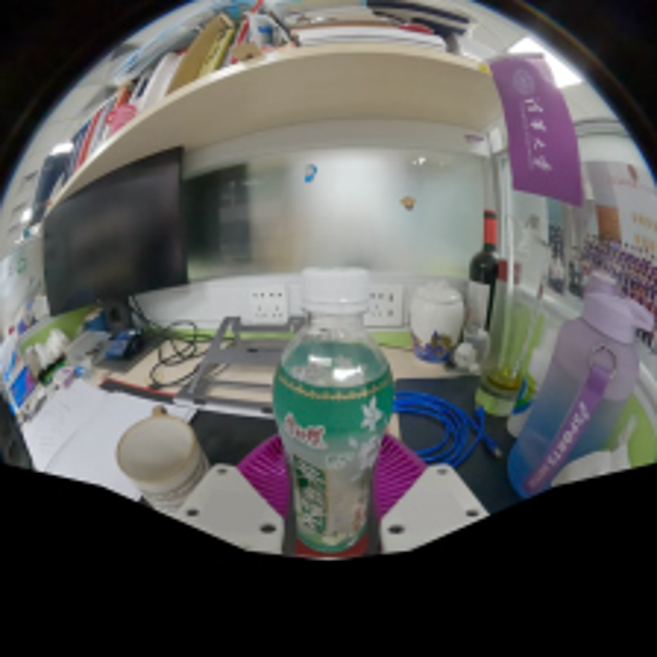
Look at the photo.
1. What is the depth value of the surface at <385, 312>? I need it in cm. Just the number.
48.9
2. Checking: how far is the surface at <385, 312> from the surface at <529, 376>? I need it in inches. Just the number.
11.9
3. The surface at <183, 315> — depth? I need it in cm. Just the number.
56.4
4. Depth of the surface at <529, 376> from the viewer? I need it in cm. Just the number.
22.8
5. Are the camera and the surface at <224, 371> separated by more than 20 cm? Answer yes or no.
yes
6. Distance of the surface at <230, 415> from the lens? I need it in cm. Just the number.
33.1
